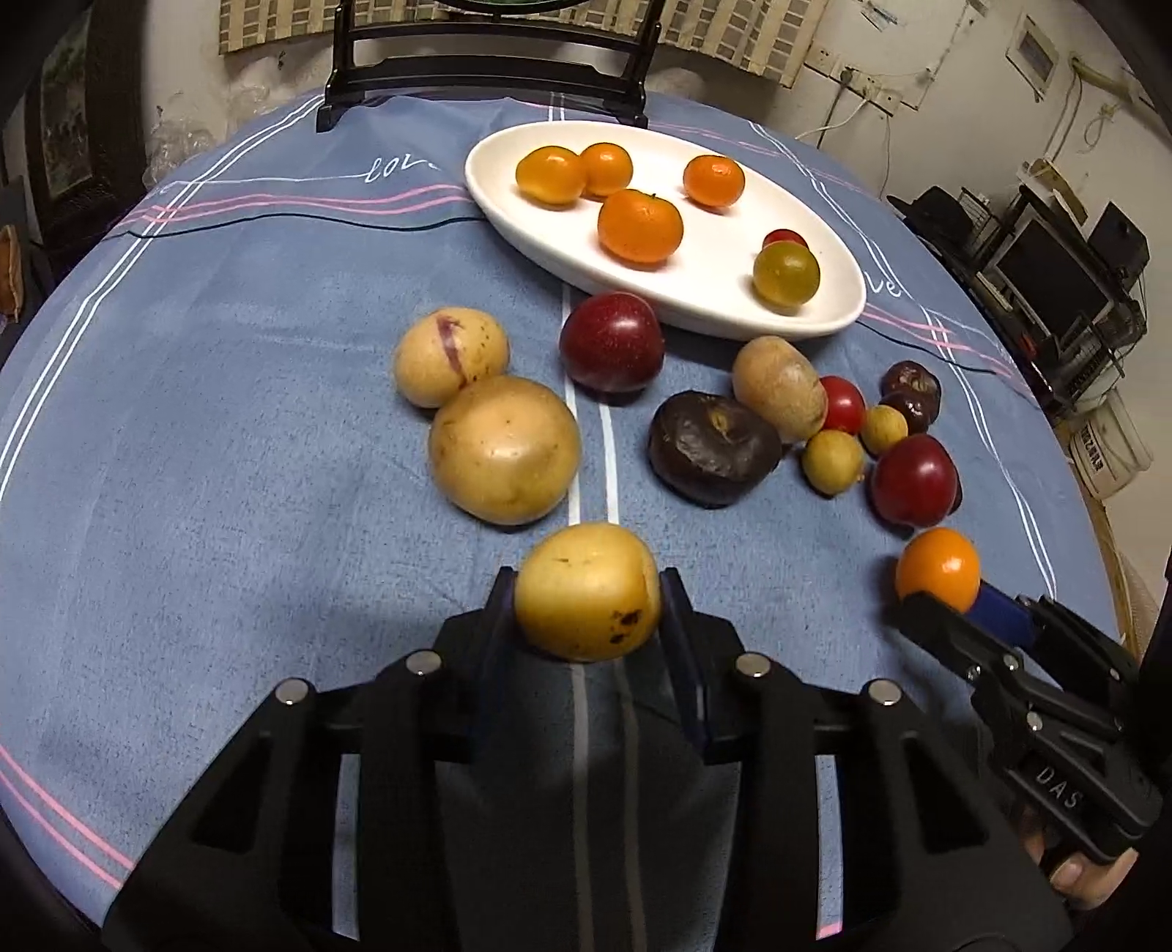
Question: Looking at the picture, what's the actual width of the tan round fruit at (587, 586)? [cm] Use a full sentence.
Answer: The span of the tan round fruit at (587, 586) from edge to edge is 3.4 cm.

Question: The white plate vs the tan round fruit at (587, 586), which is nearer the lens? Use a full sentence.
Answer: In the comparison between the white plate and the tan round fruit at (587, 586), the closer to the camera is the tan round fruit.

